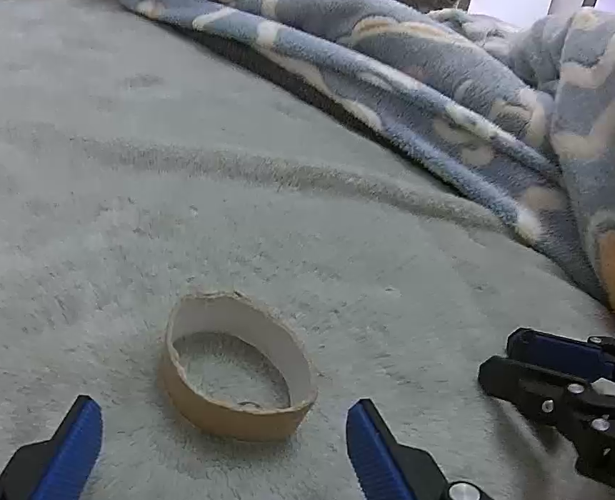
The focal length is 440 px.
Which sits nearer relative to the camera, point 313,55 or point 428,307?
point 428,307

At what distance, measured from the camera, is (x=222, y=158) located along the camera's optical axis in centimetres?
25.6

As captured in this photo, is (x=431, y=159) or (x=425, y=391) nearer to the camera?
(x=425, y=391)

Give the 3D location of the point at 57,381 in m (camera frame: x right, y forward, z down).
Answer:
(-0.086, 0.129, 0.045)

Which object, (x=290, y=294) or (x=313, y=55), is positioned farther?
(x=313, y=55)

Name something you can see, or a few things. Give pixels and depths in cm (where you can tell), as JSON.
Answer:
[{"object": "torn brown cardboard tape ring", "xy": [232, 422]}, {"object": "rumpled blue fleece blanket", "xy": [441, 53], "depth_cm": 33.7}]

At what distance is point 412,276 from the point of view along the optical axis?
0.752 feet

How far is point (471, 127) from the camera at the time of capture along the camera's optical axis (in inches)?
12.16

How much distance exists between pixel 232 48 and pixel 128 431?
390 mm

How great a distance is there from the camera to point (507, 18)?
183.6 cm

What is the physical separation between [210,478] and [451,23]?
494 millimetres

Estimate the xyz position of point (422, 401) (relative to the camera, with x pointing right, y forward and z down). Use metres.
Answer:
(0.050, 0.170, 0.061)

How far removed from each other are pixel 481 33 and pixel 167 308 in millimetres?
436

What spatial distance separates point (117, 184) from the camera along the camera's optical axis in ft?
0.711

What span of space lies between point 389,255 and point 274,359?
0.336 feet

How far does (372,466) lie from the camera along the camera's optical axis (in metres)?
0.093

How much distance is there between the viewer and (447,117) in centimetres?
31.8

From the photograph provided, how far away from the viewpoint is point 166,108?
29.7 cm
